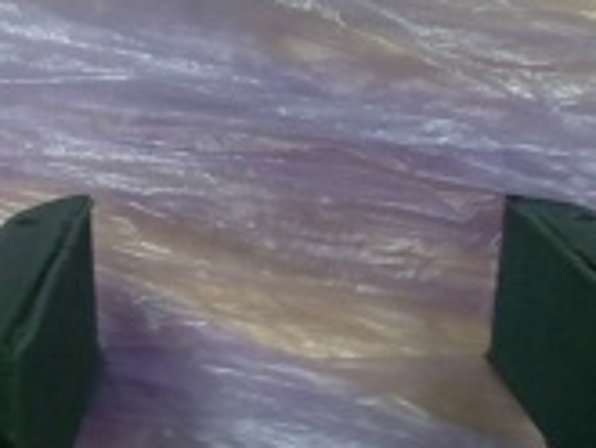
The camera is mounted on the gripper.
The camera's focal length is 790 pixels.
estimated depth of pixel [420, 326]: 3.9 inches
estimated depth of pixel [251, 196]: 5.0 inches
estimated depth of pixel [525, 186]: 4.5 inches
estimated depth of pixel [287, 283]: 4.8 inches
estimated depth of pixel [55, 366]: 2.9 inches
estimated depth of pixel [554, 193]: 4.5 inches
